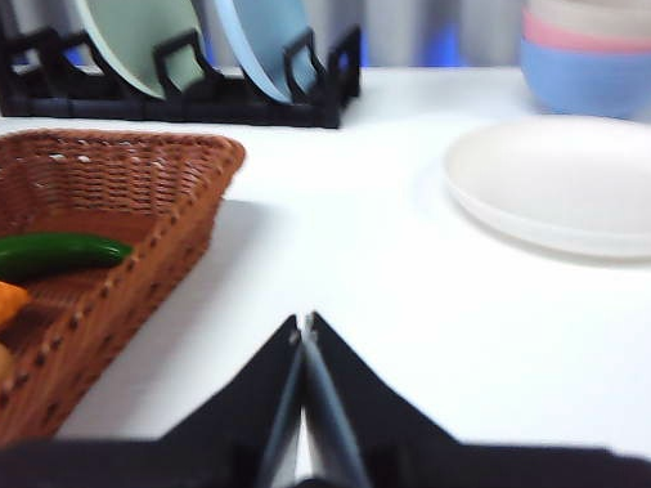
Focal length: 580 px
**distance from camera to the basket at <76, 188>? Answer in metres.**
0.424 m

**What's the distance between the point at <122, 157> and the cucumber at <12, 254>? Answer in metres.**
0.114 m

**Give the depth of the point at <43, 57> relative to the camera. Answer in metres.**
0.646 m

